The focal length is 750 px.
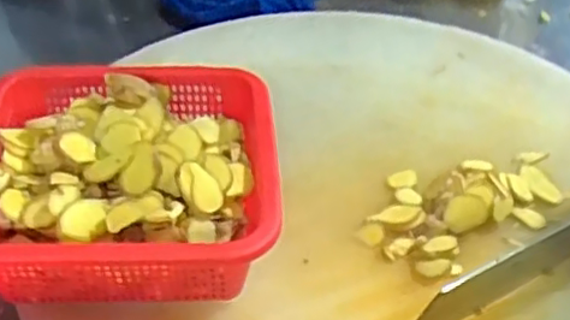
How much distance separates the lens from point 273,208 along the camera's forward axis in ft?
1.34

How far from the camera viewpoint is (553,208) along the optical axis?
0.51 metres

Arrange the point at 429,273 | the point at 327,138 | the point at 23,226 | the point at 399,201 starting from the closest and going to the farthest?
the point at 23,226 < the point at 429,273 < the point at 399,201 < the point at 327,138

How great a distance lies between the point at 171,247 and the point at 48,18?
0.56 meters

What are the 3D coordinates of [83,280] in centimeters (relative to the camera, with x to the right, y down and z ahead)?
(-11.0, 6.6, 40.3)

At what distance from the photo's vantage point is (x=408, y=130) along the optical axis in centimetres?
61.7

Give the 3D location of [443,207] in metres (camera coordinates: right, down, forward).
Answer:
(0.105, 0.032, 0.501)

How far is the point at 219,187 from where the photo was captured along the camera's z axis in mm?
441

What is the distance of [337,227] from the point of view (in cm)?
51.2

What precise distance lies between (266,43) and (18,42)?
1.075ft

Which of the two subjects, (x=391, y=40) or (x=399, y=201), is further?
(x=391, y=40)

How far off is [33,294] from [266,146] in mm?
160

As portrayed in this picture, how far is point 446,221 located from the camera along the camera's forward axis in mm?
494

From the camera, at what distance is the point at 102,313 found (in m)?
0.42

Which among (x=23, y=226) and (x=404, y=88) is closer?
(x=23, y=226)

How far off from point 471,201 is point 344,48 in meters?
0.26

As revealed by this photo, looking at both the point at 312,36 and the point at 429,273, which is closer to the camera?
the point at 429,273

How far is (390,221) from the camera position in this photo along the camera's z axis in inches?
19.60

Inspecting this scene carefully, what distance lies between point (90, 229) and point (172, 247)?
5.4 centimetres

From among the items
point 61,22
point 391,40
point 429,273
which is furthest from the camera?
point 61,22

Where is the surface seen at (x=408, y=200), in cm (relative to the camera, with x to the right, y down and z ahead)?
(8.4, 2.8, 51.3)

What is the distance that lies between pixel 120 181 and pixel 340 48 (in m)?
0.35

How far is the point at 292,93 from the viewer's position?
0.63 m
